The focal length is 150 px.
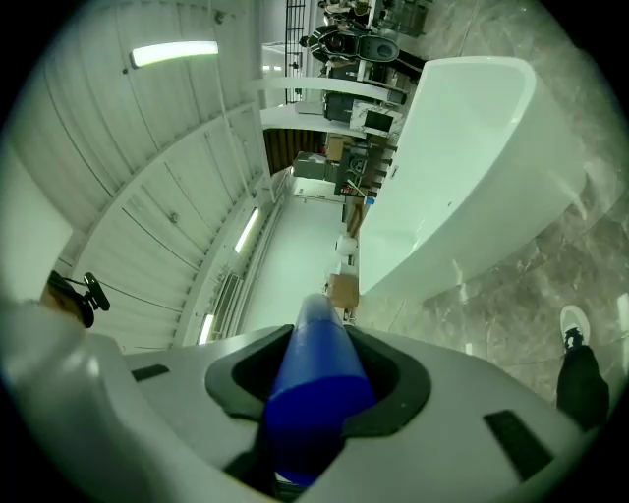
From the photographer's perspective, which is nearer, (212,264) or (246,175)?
(212,264)

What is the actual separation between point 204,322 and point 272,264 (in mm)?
2272

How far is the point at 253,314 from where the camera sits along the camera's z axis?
10.884 feet

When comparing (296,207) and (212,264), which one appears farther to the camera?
(296,207)

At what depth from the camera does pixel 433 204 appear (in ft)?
1.477

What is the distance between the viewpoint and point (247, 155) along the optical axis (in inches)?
108.02

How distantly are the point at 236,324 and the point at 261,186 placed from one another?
3.452 m

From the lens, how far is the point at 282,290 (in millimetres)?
3669

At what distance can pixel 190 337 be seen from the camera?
66.22 inches

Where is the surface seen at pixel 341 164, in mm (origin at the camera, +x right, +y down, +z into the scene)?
(514, -1792, 2729)

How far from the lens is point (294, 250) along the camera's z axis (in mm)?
4212

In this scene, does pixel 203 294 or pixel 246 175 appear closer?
pixel 203 294

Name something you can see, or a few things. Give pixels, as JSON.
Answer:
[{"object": "bottle", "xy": [313, 344]}]

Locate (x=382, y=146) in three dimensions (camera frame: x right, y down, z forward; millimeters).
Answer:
(433, -689, 796)

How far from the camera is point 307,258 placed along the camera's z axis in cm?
410.5

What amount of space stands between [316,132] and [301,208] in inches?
98.13

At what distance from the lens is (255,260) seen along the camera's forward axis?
11.801 feet

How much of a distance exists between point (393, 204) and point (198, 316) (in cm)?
302.9
